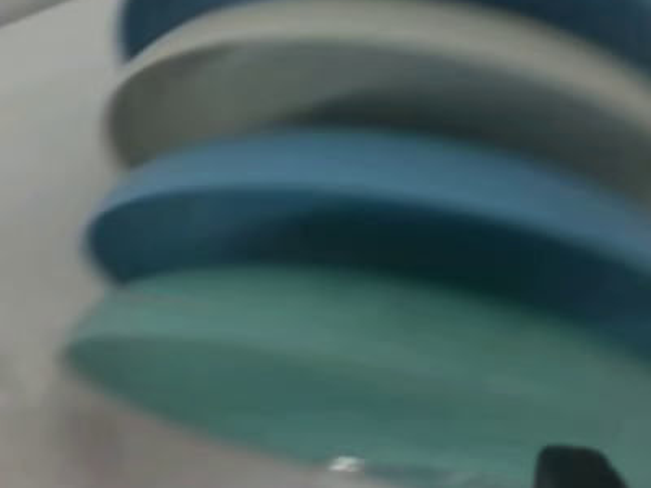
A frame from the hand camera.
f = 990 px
The range from the camera to the spot at 607,85 is 23.6 cm.
The range from the camera to the spot at 458,59 is 23.1 cm.
The range from the camera to the spot at 150,217 is 25.6 cm.
The range from the camera to the spot at 31,477 is 54.9 cm.
The range from the camera to the spot at 578,332 is 23.0 cm.
The range from the camera to the spot at 230,209 is 23.8 cm.
Measured from the camera, the spot at 355,226 is 22.8 cm away.
The distance of the spot at 150,217 from the spot at 355,226 is about 5.9 cm.
